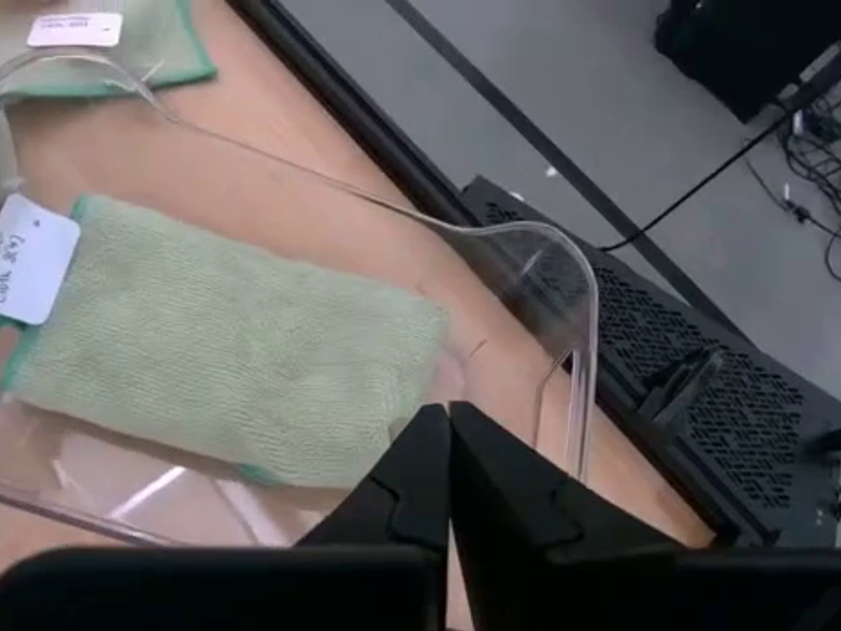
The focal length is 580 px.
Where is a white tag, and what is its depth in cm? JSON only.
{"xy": [58, 29], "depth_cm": 34.1}
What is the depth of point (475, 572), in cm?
8.4
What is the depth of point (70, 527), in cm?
25.1
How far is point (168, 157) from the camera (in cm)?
34.5
